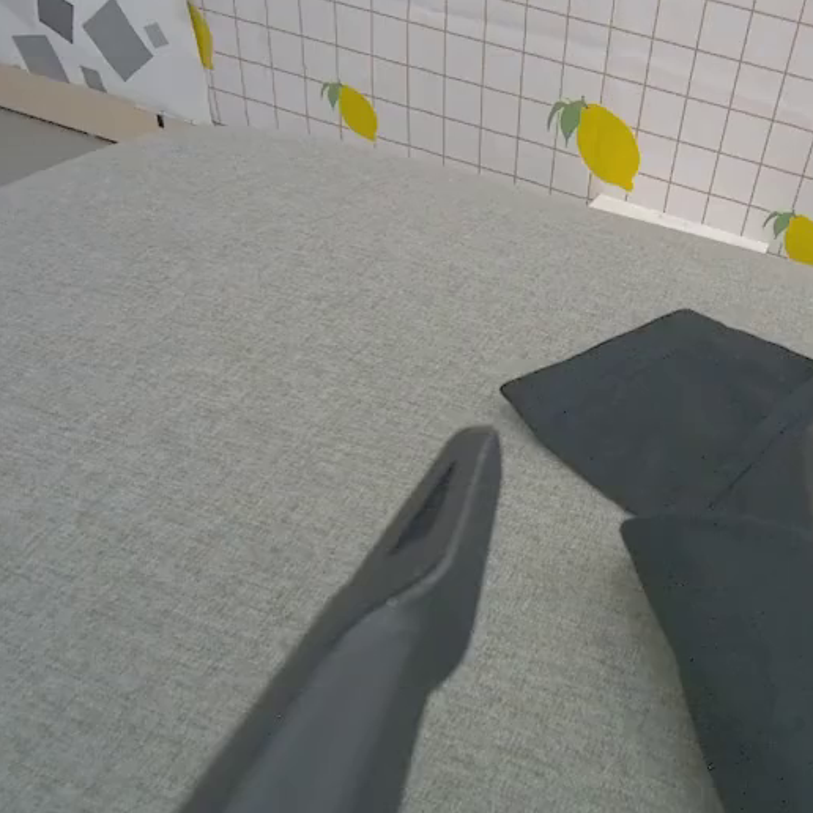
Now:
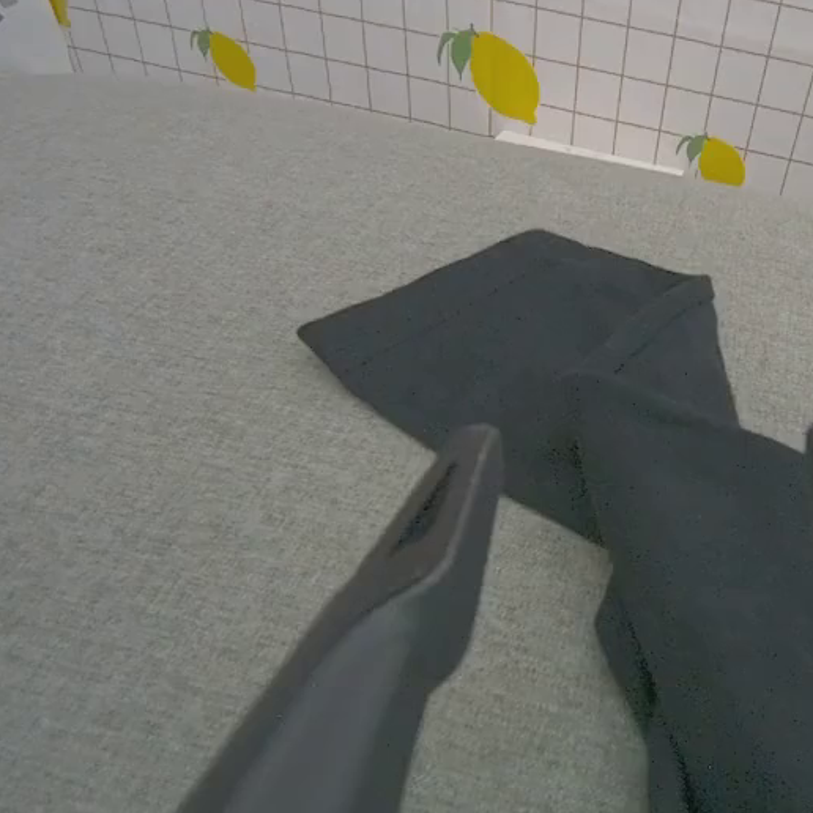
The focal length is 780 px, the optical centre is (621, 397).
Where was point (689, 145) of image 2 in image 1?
[776, 221]
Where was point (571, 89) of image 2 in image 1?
[669, 161]
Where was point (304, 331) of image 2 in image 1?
[505, 388]
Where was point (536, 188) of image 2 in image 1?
[674, 268]
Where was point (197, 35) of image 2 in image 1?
[328, 87]
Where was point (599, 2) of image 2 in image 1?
[704, 84]
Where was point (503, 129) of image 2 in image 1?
[601, 194]
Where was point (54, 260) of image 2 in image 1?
[278, 305]
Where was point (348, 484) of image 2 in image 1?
[546, 524]
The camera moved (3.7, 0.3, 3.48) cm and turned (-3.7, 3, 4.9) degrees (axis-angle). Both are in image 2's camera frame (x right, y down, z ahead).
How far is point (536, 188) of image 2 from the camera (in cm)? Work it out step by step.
Same point in image 1: (674, 268)
Lens distortion: small
With the camera's turn undone = (674, 268) rotated by (3.7, -3, -4.9) degrees = (620, 214)
Disparity in x = 620 - 536 = 84 px
Pixels from centre = 620 - 621 = -1 px
Depth = (focal length * move right - pixels from centre * move ahead) / disparity = (780 * 3.7 - (-1) * 3.48) / 84 = (2886 - (-3.48)) / 84 = 2889.48 / 84 = 34.4 cm
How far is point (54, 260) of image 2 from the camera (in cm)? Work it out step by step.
Same point in image 1: (278, 305)
Lens distortion: too large to triangulate
Depth by eye: about 25.4 cm
